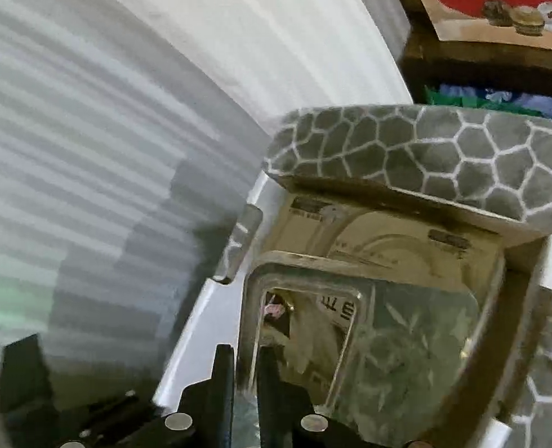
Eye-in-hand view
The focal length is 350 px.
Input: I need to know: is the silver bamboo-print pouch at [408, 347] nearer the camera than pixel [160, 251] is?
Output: yes
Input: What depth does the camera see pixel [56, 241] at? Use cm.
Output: 38.1 centimetres
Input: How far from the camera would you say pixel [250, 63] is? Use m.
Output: 0.309 metres
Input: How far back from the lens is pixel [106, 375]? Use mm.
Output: 447 millimetres
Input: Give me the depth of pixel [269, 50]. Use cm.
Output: 32.1 centimetres
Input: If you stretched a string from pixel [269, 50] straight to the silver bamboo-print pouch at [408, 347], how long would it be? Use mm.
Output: 302 millimetres
